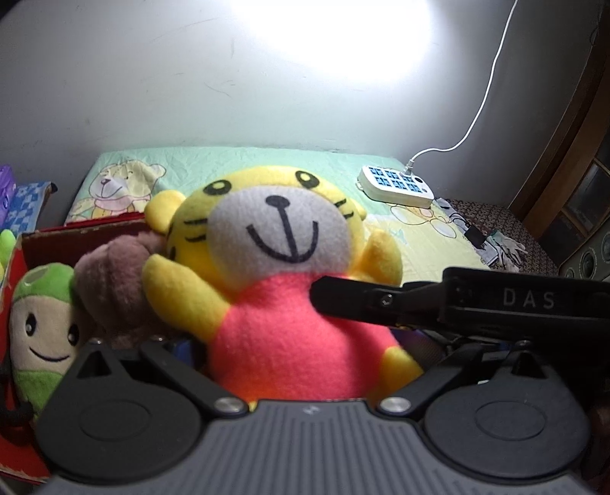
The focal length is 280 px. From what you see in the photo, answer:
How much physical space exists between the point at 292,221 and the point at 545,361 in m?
0.118

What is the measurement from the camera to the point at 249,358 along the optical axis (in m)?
0.101

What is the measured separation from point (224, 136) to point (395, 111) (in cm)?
43.1

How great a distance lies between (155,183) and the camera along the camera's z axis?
1.336ft

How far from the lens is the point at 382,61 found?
21.03 inches

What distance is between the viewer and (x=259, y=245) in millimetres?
121

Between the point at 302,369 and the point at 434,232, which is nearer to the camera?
the point at 302,369

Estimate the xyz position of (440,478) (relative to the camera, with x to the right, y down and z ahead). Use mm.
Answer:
(23, 42, 36)

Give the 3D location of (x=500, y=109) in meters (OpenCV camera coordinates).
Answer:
(0.653, -0.506, 0.744)

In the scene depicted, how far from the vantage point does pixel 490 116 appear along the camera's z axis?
754 millimetres

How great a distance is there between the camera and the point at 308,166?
0.584m

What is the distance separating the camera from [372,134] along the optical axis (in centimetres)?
68.7

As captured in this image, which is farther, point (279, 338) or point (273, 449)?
point (279, 338)

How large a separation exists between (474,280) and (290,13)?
576 millimetres

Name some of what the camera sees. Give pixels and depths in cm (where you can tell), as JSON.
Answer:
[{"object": "white cable", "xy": [484, 95]}, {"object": "green-capped doll", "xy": [41, 324]}, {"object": "brown plush", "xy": [114, 274], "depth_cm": 12.7}, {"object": "white power strip", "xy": [396, 187], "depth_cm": 56.6}]

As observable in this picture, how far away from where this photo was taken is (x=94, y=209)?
13.46 inches

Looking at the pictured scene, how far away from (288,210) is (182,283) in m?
0.058

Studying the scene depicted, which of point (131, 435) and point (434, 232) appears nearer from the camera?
point (131, 435)
